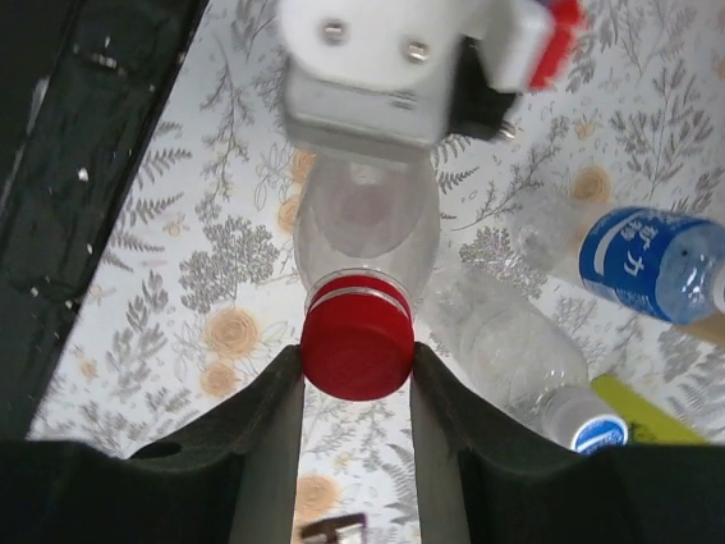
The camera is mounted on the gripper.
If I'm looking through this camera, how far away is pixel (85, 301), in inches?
14.5in.

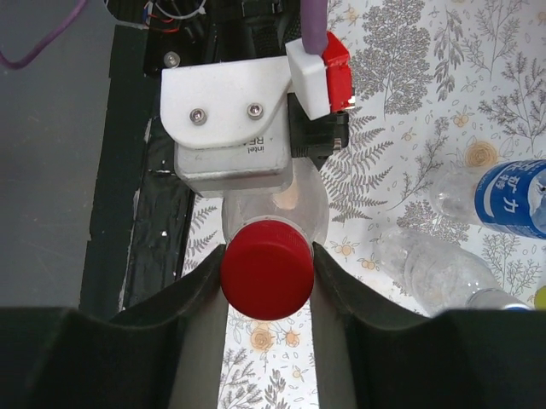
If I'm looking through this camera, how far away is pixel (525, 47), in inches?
15.6in.

